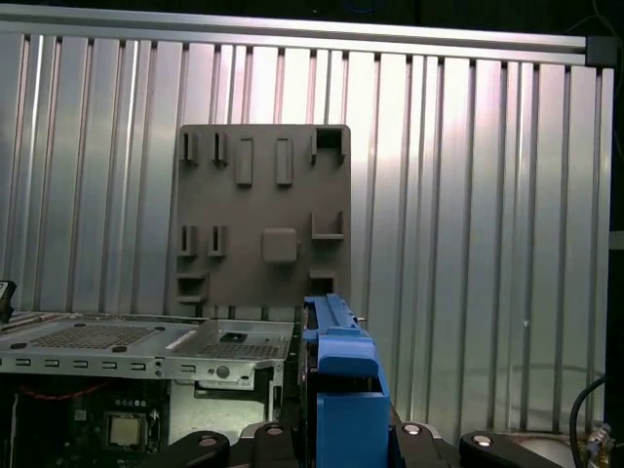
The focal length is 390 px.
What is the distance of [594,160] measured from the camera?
473 mm

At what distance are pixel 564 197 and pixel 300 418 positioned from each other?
0.481 meters

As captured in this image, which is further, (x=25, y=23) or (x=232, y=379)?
(x=25, y=23)

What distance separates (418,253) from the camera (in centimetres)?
46.7

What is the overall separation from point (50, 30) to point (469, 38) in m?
0.523

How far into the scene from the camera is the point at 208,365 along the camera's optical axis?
29.0 centimetres

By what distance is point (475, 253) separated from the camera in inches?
18.35

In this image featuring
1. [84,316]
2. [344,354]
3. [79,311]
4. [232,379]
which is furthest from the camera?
[79,311]

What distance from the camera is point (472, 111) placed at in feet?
1.554

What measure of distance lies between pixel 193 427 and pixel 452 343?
0.309 m

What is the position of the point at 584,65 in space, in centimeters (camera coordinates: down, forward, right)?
(-21.5, 47.4, 33.8)

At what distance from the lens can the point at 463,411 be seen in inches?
18.07

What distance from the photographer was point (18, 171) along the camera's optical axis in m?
0.470

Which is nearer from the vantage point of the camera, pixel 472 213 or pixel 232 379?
pixel 232 379

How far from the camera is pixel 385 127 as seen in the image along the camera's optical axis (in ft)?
1.550

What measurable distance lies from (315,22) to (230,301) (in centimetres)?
35.8

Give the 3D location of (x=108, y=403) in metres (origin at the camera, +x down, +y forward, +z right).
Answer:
(0.189, 0.440, -0.235)

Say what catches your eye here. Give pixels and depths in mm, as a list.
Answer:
- disk (340, 379): 114 mm
